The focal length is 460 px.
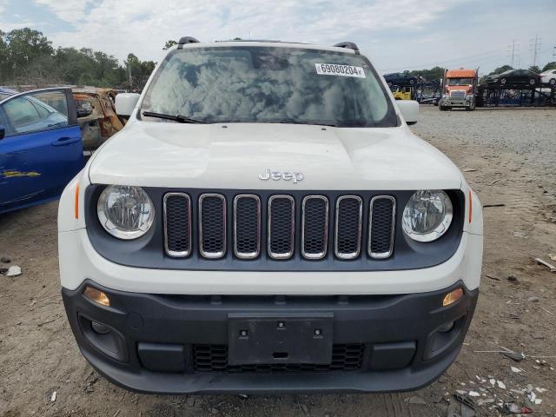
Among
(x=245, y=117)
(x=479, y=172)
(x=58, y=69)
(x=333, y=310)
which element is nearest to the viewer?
(x=333, y=310)

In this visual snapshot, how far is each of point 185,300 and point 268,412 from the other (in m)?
0.97

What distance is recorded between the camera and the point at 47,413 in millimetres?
2404

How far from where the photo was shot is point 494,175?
879 centimetres

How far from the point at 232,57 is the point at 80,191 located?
1.78 metres

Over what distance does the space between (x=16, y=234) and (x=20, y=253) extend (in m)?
0.65

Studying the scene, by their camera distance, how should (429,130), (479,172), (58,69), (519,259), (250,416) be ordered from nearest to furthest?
(250,416), (519,259), (479,172), (429,130), (58,69)

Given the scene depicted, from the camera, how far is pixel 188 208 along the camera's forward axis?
1889 mm

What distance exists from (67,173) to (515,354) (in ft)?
15.4

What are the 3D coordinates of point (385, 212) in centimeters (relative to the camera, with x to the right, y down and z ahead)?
(46, 2, 197)

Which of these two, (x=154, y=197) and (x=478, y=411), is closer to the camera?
(x=154, y=197)

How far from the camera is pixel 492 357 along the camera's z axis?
298 centimetres

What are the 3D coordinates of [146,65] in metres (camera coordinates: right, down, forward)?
(-19.78, -21.48, 68.88)

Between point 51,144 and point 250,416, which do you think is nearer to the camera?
point 250,416

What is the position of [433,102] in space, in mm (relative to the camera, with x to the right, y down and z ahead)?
(17044, -11697, 50375)

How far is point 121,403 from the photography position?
98.1 inches

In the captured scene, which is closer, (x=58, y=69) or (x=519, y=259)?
(x=519, y=259)

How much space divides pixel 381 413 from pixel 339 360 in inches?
27.6

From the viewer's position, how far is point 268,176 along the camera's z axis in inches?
74.4

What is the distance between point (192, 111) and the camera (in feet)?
9.69

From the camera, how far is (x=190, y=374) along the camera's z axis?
197cm

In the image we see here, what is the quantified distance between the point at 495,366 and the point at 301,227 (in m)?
1.84

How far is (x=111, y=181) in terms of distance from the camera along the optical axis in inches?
74.7
